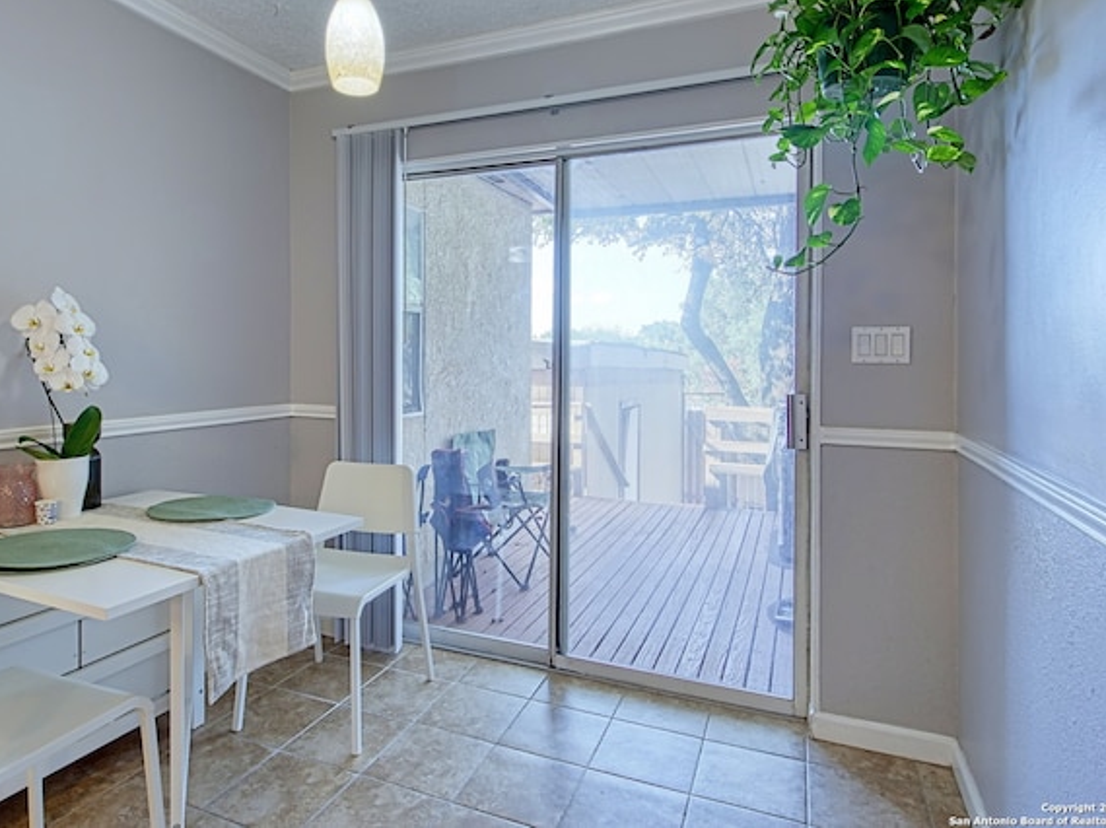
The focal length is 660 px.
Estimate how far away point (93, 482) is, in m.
2.086
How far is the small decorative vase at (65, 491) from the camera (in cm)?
192.3
